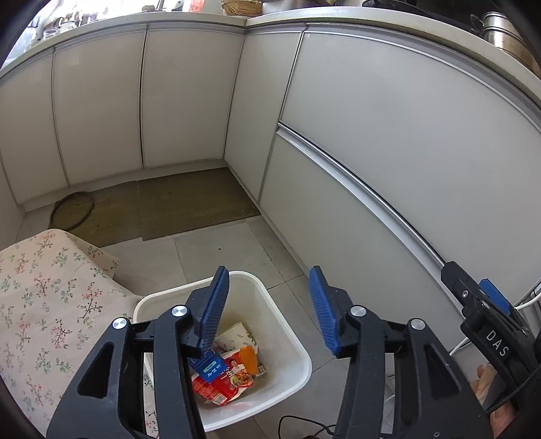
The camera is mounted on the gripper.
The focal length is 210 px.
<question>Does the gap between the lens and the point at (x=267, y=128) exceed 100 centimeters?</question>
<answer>Nope.</answer>
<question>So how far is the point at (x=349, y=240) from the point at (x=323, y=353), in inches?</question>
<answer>About 13.7 inches.</answer>
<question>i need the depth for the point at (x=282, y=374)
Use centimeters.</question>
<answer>It's roughly 33.0 centimeters from the lens.</answer>
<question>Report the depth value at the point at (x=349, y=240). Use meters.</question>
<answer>0.455 meters from the camera.</answer>
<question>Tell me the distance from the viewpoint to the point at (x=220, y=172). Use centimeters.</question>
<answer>Its depth is about 106.1 centimeters.</answer>
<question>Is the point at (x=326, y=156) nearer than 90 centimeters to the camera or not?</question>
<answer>Yep.</answer>
